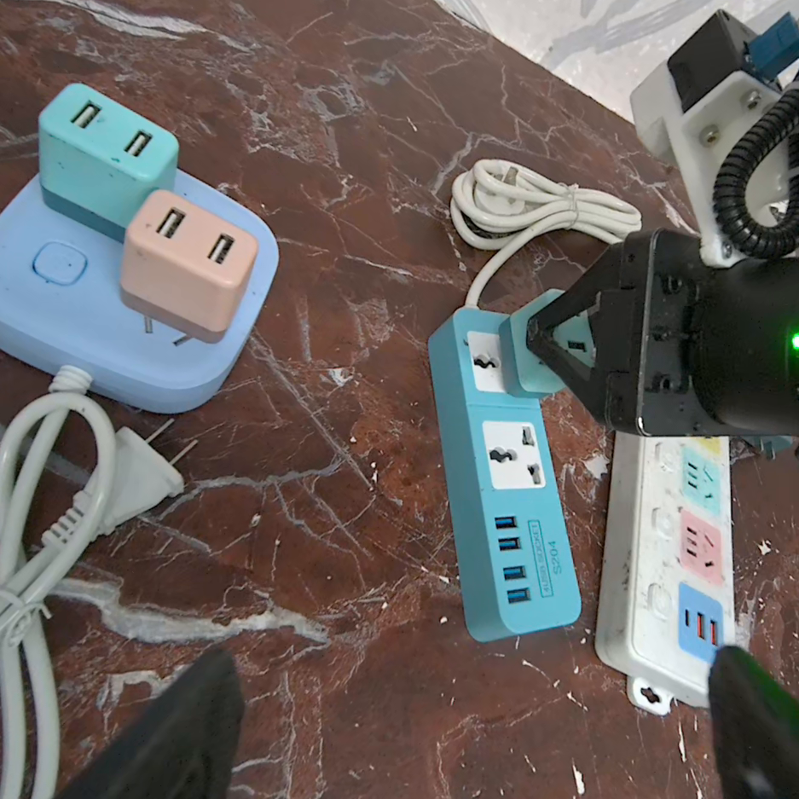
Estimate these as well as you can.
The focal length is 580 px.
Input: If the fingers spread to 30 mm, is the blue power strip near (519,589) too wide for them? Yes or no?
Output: Yes
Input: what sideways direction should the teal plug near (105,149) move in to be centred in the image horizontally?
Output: Right
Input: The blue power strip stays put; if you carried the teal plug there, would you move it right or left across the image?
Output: Right
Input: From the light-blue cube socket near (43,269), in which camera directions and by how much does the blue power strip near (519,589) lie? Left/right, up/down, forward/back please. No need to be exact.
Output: 187 mm right, 134 mm down, 50 mm forward
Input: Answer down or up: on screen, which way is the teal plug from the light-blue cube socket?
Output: Up
